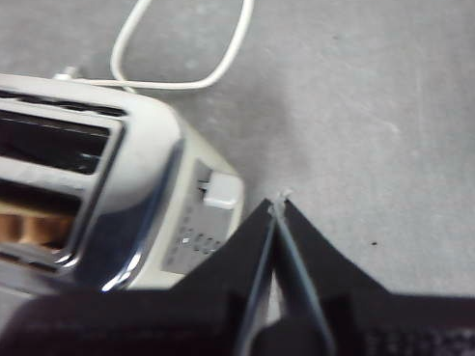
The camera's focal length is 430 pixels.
The real-world width of the button is close to 3 cm.
In the depth comparison of the bread and the button, the closer one is the bread.
